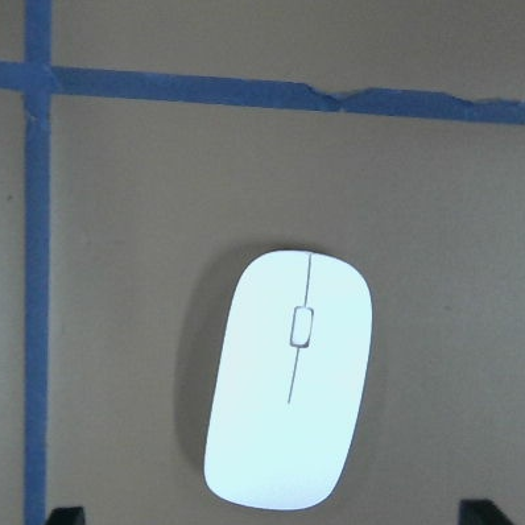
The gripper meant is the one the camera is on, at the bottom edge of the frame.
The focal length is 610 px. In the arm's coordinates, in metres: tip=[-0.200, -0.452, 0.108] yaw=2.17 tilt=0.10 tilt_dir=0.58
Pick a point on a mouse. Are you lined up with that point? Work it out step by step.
Mouse: pixel (294, 354)
Spot straight below the gripper: (254, 404)
Offset right in the image ≈ 0.015 m
Offset up in the image ≈ 0.021 m
Image right, in the arm's axes = (cos(yaw), sin(yaw)) = (cos(2.17), sin(2.17)) = (-0.564, 0.826)
Image up, in the arm's axes = (-sin(yaw), cos(yaw)) = (-0.826, -0.564)
Move = offset right × image right + offset up × image up = 0.015 × (-0.564, 0.826) + 0.021 × (-0.826, -0.564) = (-0.026, 0.001) m
Target = tip + move = (-0.200, -0.452) + (-0.026, 0.001) = (-0.226, -0.451) m
Length of the move = √((-0.026)² + 0.001²) = 0.026 m
Lined up (within 0.02 m)? 0.026 ≥ 0.02, so no
